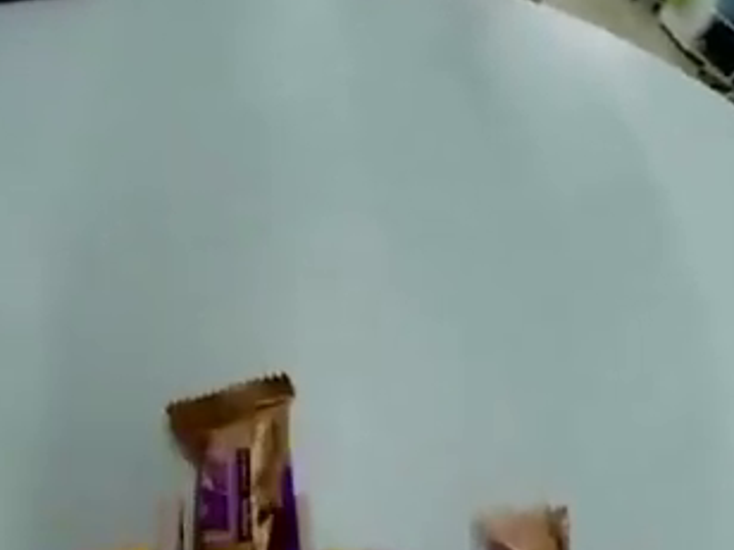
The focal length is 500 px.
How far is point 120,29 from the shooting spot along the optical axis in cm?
25.8

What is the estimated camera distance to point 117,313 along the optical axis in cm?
17.1

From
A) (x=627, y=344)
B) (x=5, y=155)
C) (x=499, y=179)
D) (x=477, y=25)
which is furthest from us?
(x=477, y=25)

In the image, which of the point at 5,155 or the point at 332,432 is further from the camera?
the point at 5,155

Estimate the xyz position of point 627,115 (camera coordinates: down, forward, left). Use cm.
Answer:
(-12.8, 35.5, -21.7)

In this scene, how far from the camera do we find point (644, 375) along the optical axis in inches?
8.96

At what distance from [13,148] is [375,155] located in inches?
7.06

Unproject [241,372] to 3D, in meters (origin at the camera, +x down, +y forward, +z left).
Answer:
(0.035, 0.173, 0.044)

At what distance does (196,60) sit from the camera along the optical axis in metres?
0.26

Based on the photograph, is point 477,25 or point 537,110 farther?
point 477,25

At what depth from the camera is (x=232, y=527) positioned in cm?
12.5

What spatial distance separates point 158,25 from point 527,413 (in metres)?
0.29

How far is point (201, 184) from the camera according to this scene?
0.21m

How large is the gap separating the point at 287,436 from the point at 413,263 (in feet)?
0.32

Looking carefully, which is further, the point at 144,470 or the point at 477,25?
the point at 477,25

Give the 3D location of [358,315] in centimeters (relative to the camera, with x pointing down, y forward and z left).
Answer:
(1.6, 19.8, 0.3)

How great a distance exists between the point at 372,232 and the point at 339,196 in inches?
0.90

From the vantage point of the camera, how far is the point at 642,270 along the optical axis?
26.5 centimetres

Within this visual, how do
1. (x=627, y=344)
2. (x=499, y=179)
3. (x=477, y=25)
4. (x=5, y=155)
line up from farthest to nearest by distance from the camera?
(x=477, y=25) > (x=499, y=179) > (x=627, y=344) > (x=5, y=155)

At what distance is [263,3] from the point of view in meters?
0.30

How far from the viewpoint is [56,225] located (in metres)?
0.18

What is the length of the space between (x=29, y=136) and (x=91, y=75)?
55 millimetres

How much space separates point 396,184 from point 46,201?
0.529ft
